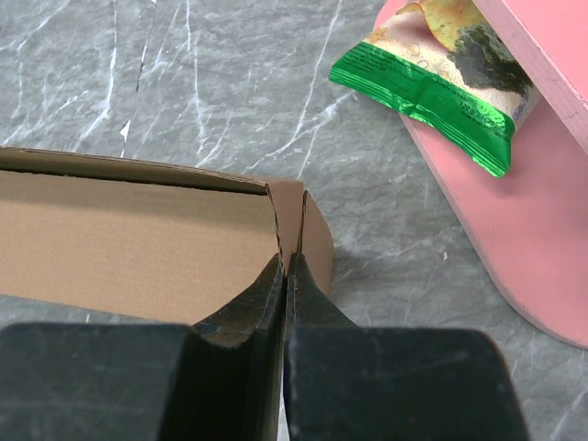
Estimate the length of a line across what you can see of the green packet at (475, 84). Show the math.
Physical size ≈ 14.1 cm
Edge pixels: (379, 27), (528, 115)
Size in pixels = √((528 − 379)² + (115 − 27)²) = 173 px
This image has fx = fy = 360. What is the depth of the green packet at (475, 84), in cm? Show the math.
Depth = focal length × physical size / size in pixels = 360 × 14.1 / 173 = 29.3 cm
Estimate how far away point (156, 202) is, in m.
0.16
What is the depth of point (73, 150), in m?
0.41
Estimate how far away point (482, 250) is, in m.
0.30
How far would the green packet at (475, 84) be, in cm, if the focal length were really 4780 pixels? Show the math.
Depth = focal length × physical size / size in pixels = 4780 × 14.1 / 173 = 389.6 cm
